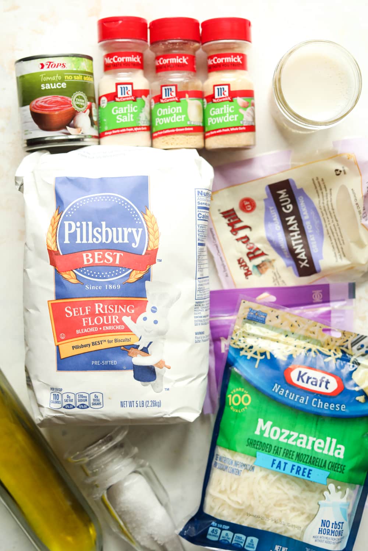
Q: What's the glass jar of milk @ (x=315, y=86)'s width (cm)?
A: 7.4 centimetres.
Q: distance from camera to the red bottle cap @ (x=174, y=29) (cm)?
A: 63.2 centimetres.
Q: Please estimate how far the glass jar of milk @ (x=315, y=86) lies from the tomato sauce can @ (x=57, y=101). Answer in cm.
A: 22.1 centimetres.
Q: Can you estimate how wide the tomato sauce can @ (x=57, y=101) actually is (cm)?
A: 6.1 centimetres.
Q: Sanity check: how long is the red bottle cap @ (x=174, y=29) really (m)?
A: 0.041 metres.
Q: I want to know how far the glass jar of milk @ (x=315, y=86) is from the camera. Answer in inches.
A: 25.8 inches.
